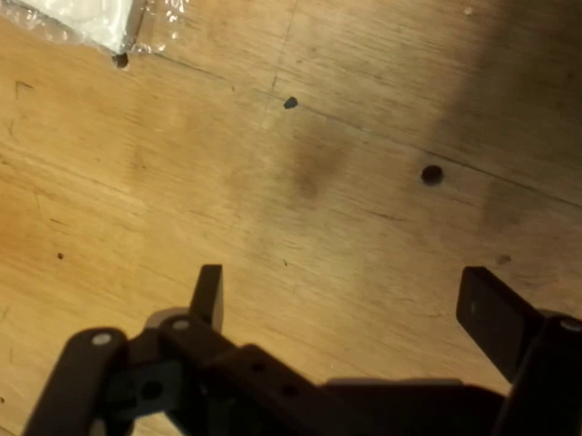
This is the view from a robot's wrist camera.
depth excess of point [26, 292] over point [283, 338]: 0.046 m
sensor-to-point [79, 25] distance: 0.206 m
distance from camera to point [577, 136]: 0.180 m
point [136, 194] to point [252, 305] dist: 0.090 m
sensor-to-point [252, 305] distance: 0.250 m
